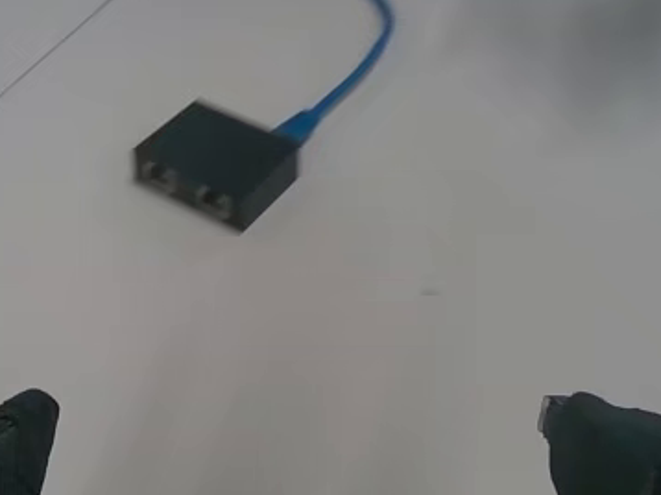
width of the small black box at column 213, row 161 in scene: 6 centimetres
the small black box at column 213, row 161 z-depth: 29 centimetres
